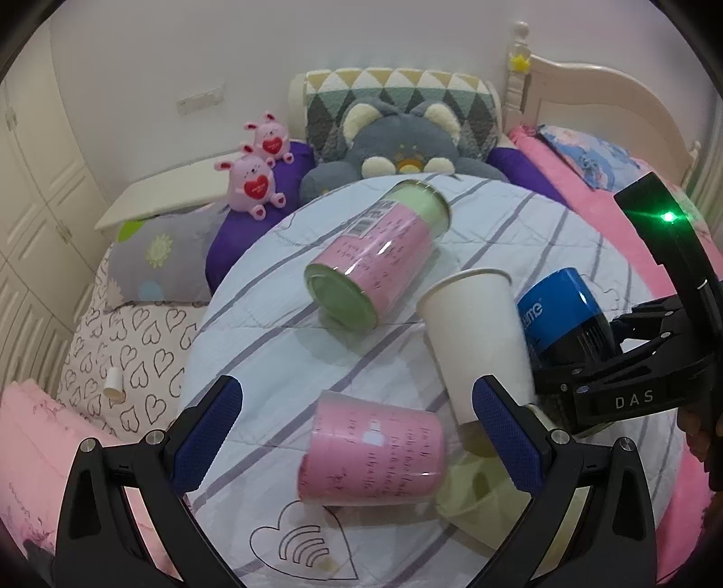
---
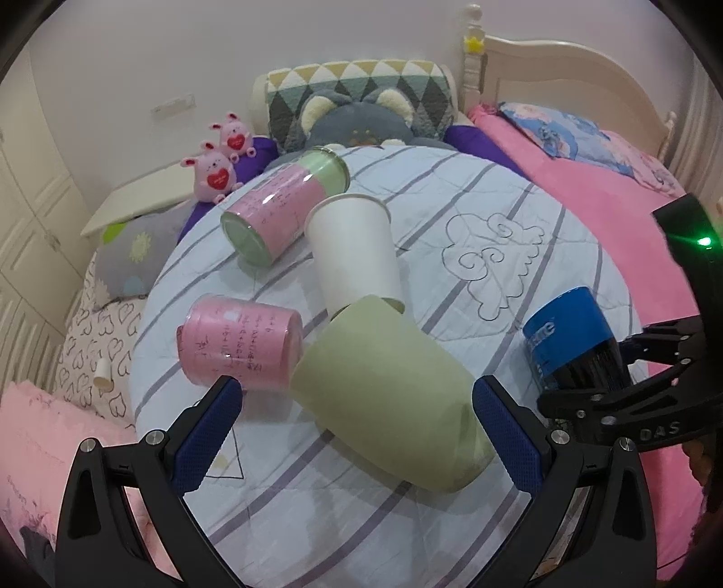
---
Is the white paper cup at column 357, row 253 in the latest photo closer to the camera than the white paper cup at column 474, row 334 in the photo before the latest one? No
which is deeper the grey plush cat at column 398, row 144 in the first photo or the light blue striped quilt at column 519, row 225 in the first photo The grey plush cat
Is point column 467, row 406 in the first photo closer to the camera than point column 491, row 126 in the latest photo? Yes
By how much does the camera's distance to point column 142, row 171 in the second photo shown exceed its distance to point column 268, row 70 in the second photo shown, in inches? 10.1in
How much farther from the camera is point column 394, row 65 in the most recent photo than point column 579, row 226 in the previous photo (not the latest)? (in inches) 18.3in
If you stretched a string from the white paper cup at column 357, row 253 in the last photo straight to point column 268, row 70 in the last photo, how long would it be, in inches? 44.3in
